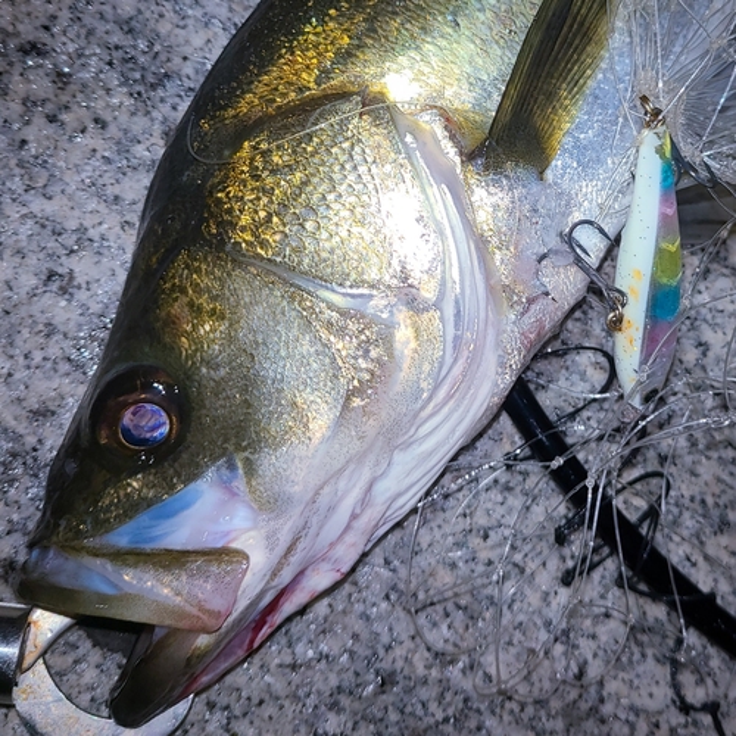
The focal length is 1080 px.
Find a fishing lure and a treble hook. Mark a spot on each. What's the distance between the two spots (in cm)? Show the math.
Fishing lure: pixel (649, 267), depth ≈ 27.1 cm
Treble hook: pixel (595, 276), depth ≈ 27.1 cm
Difference across the image ≈ 1.4 cm
Depth difference = 27.1 - 27.1 = 0.0 cm
Total distance = √(difference across the image² + depth difference²) = √(1.4² + 0.0²) = 1.4 cm
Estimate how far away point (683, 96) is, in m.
0.28
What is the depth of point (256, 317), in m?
0.24
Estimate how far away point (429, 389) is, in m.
0.25
